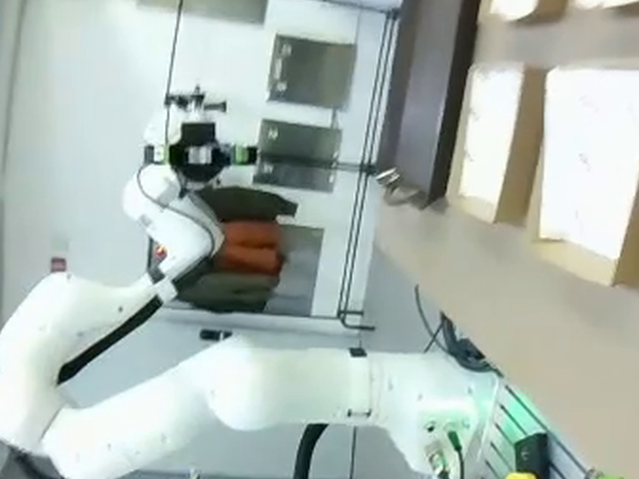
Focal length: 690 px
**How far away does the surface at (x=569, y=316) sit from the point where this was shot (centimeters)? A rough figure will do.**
50

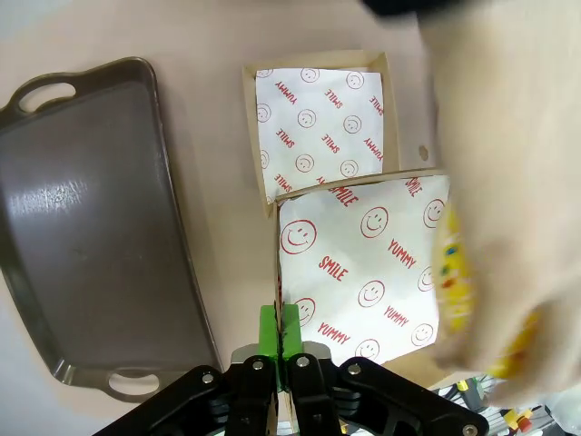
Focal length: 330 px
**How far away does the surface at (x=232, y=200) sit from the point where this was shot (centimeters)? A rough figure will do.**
33

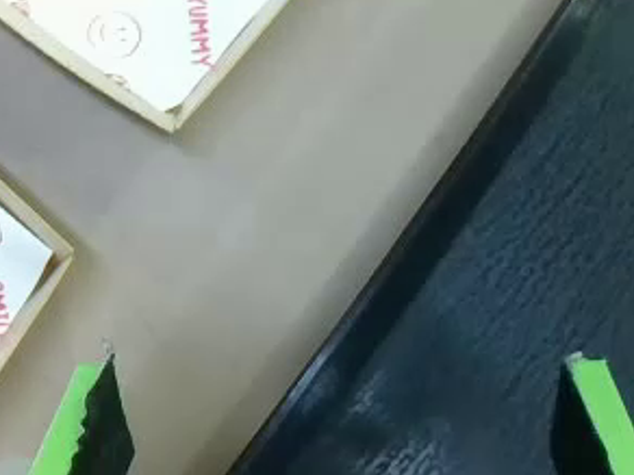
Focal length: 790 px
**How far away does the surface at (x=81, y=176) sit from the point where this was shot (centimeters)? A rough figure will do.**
25

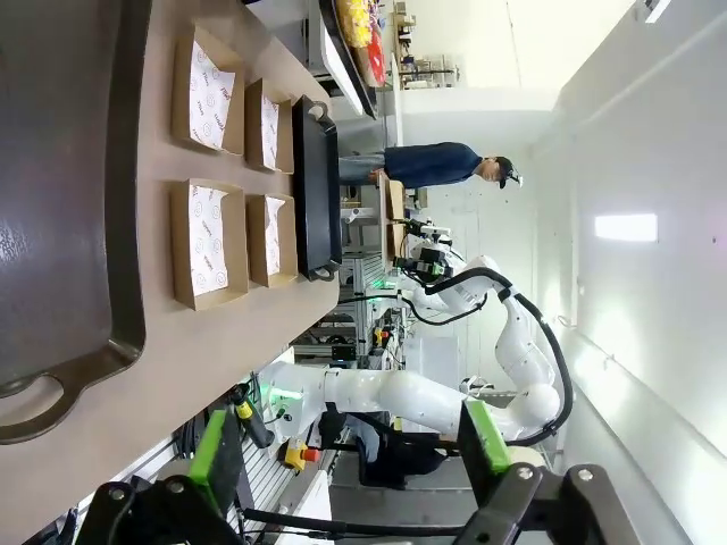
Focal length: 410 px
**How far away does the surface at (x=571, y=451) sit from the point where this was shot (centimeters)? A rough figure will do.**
361

